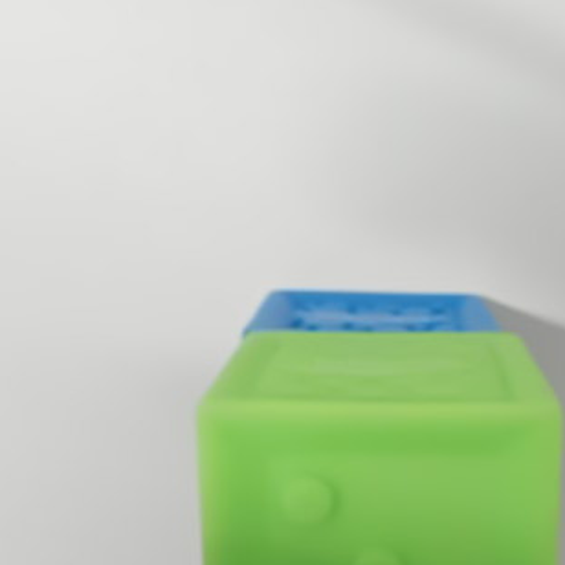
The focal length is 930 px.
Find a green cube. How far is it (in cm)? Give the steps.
Pixel: (380, 470)
Edges: (204, 529), (556, 529)
Span in the image = 556 - 204 = 352 px
Real span: about 5.2 cm
Depth = focal length * real span / span in the image = 930 * 5.2 / 352 = 13.7 cm
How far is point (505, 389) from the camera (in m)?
0.141
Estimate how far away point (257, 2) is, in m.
0.212
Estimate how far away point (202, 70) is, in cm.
21.6
